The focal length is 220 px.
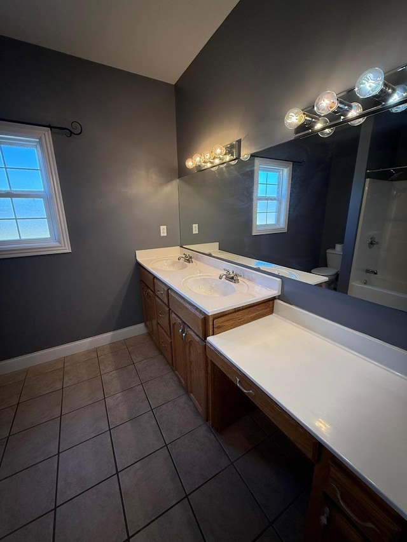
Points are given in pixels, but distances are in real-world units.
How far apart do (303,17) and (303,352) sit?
158 cm

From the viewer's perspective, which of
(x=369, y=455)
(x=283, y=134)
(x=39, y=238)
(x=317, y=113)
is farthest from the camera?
(x=39, y=238)

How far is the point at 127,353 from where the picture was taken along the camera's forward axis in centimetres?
222

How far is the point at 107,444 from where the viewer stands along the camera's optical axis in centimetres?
135

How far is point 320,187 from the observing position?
1.12 meters

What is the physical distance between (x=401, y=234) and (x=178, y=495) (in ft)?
5.19

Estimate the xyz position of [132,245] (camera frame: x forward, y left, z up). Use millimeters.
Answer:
(2311, 753, 270)

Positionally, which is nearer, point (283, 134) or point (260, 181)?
point (283, 134)

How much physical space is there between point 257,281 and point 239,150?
3.06 ft

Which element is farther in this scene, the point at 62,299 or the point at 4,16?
the point at 62,299

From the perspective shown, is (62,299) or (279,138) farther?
(62,299)

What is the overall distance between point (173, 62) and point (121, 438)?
114 inches

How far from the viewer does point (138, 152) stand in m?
2.15

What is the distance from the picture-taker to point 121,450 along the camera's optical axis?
4.32 ft

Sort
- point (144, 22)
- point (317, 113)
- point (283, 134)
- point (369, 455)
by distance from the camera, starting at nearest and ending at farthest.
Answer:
point (369, 455) → point (317, 113) → point (283, 134) → point (144, 22)

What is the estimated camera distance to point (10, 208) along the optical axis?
1.80 m

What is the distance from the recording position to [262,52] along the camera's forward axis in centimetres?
125

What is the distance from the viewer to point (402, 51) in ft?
2.47

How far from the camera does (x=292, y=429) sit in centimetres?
76

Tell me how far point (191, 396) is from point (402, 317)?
1339 millimetres

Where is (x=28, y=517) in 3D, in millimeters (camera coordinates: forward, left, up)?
(1034, 829, -1172)

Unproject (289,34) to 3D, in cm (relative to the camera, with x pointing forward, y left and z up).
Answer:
(110, -43, 119)

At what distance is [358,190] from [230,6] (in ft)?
4.81
